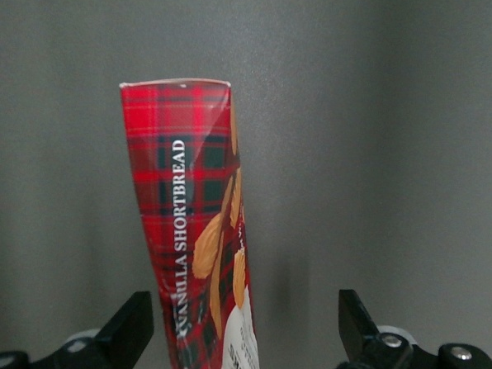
1. What is the lateral distance, with direction, from the gripper tips to the slim carton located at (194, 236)?
left: 0.6 in
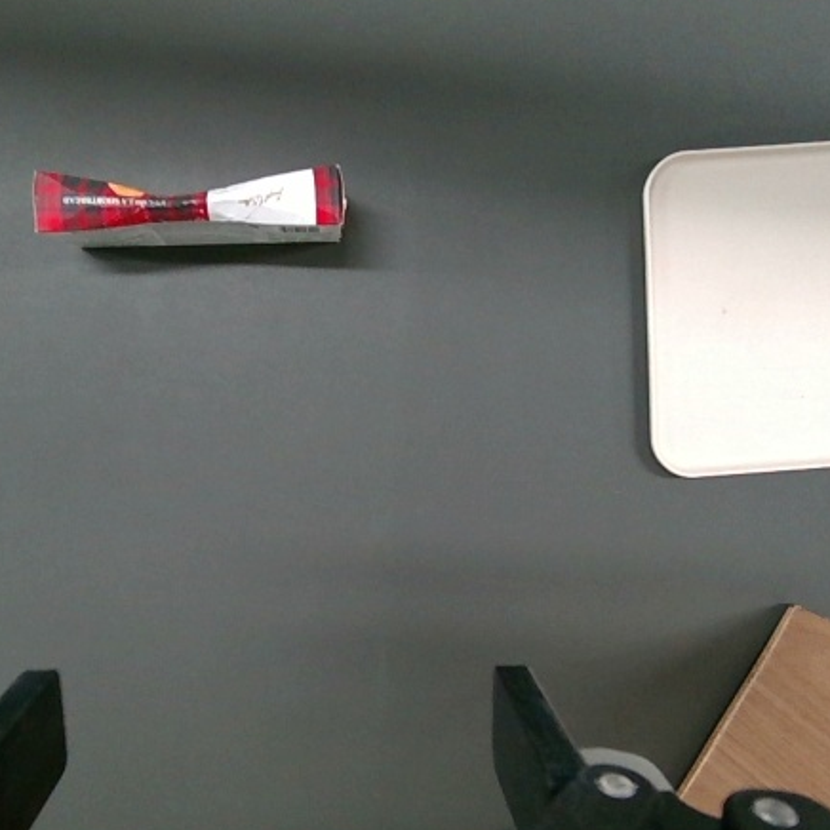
2. What is the lateral distance, with direction, from the gripper tips to the red cookie box located at (191, 204)?
(A) left: 3.0 in
(B) right: 3.0 in
(A) left: 3.0 in
